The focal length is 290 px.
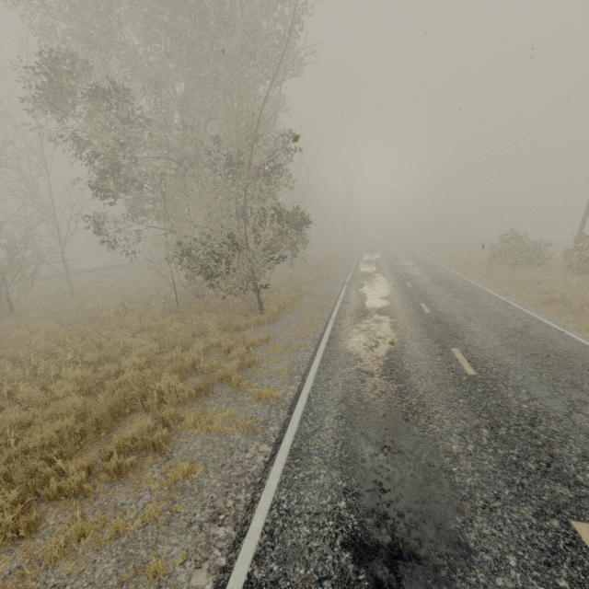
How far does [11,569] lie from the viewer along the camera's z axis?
3449mm

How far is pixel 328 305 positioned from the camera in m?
13.8

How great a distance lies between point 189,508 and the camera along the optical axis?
4082 mm

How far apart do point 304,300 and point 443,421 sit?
1103 cm

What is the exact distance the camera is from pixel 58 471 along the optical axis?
4.88 metres

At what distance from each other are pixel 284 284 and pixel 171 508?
1568cm

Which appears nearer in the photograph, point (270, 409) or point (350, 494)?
point (350, 494)

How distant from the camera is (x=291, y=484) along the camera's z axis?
13.6ft

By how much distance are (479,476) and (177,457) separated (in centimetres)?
465

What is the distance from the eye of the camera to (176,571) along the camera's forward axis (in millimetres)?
3312

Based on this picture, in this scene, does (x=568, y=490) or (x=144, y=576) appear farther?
(x=568, y=490)

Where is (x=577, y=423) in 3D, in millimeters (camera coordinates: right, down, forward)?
(4688, 2142, 4879)

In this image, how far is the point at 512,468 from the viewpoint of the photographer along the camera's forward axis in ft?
13.3

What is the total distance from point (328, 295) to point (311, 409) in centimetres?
1097

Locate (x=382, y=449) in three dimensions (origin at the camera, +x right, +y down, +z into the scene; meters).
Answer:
(1.38, 2.43, 4.61)

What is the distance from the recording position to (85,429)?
5.86 m

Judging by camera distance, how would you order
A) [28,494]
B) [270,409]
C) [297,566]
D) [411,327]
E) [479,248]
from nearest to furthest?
1. [297,566]
2. [28,494]
3. [270,409]
4. [411,327]
5. [479,248]

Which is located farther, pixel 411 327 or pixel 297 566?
pixel 411 327

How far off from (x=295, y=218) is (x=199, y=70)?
27.0 feet

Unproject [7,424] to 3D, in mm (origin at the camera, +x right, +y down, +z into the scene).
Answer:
(-5787, 2629, 5945)

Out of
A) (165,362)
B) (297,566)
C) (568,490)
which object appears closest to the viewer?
(297,566)

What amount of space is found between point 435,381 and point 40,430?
7.86m

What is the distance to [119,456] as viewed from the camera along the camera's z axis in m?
5.14
